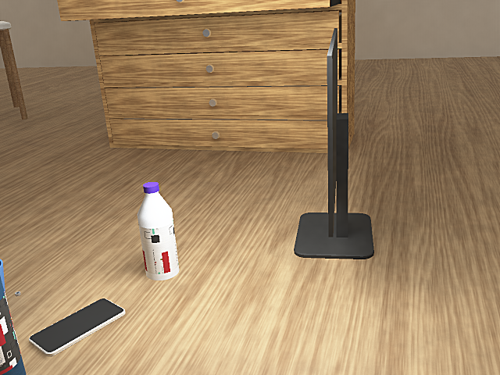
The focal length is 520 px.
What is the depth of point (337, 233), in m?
1.170
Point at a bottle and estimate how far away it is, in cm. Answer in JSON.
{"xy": [157, 235], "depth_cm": 102.9}
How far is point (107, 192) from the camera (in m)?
1.562
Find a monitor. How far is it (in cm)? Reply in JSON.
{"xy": [316, 223], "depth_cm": 125.1}
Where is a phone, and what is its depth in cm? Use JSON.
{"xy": [76, 326], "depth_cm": 91.8}
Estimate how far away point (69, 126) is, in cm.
241.3
